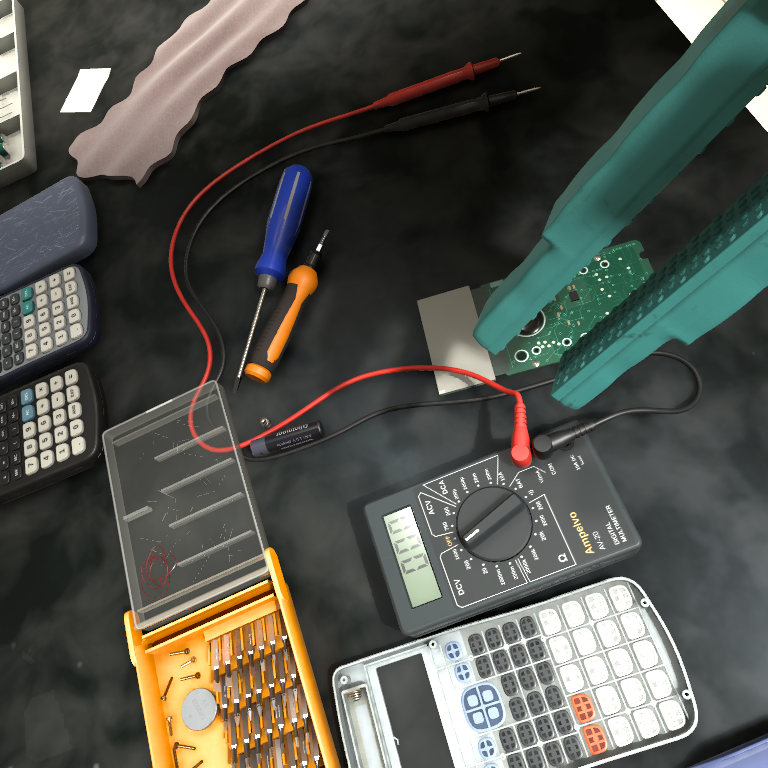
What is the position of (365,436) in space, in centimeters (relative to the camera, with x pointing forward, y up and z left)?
(38.4, -3.0, 1.1)

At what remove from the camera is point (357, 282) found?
42.9 centimetres

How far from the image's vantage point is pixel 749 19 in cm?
14.2

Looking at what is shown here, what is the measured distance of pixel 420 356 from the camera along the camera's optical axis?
0.40 m

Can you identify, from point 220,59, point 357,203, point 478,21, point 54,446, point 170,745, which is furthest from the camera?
point 220,59

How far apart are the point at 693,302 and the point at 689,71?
0.06 m

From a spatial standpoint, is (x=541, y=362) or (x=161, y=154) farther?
(x=161, y=154)

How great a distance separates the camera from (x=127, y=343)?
45.7 cm

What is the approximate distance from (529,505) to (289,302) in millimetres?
195

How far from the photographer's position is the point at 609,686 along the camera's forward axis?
29.9cm

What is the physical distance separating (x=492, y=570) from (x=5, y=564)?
303 millimetres

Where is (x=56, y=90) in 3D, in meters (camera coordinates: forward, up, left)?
(0.597, 0.265, 0.296)

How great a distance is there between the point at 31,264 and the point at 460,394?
1.119 feet

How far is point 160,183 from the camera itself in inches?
20.22

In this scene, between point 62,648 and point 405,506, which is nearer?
point 405,506

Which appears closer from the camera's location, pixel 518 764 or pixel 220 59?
pixel 518 764

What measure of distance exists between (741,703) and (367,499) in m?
0.20

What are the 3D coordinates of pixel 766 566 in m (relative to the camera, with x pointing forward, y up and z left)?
(0.307, -0.085, -0.177)

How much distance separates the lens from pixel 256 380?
41.2 cm

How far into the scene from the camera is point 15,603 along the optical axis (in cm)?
39.8

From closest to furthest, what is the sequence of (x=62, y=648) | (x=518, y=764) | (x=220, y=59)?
(x=518, y=764) < (x=62, y=648) < (x=220, y=59)

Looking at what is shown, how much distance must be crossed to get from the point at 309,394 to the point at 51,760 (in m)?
0.24

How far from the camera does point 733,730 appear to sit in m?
0.28
